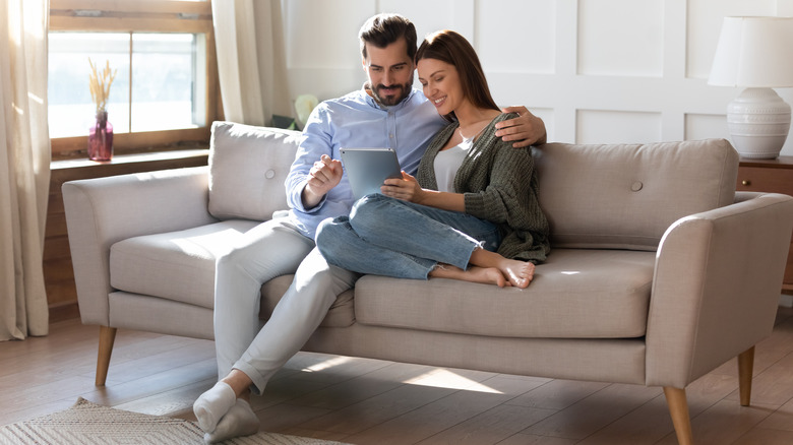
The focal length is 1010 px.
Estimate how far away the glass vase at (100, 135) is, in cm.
404.7
